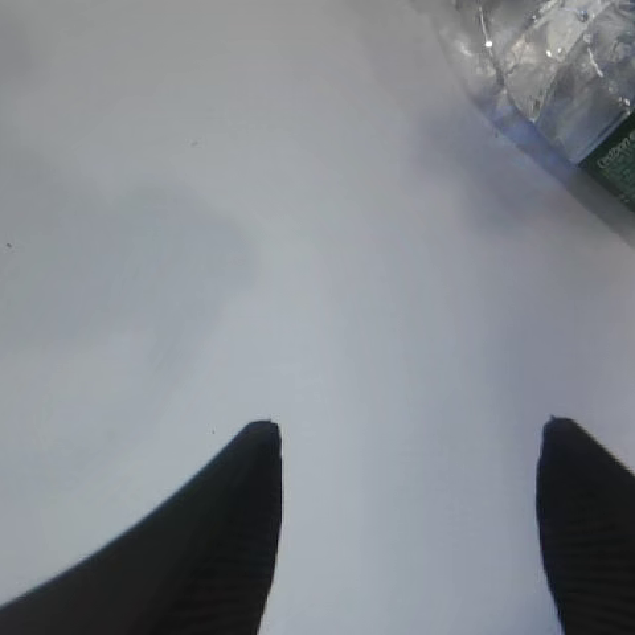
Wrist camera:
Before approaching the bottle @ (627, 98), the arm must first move 78 mm right and 55 mm up.
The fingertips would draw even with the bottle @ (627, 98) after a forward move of 140 mm.
